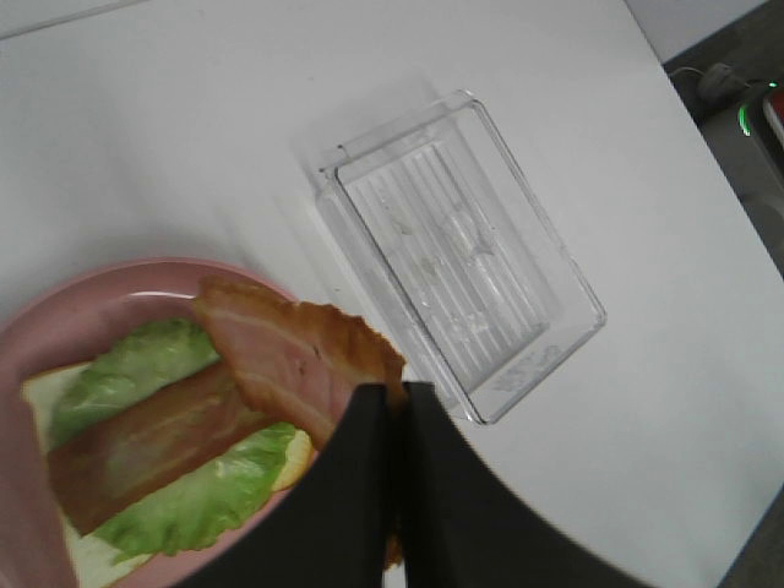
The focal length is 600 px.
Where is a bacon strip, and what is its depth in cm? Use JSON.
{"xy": [131, 453], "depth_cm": 29.1}
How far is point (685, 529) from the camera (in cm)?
48.4
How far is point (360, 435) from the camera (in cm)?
9.5
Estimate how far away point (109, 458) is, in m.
0.286
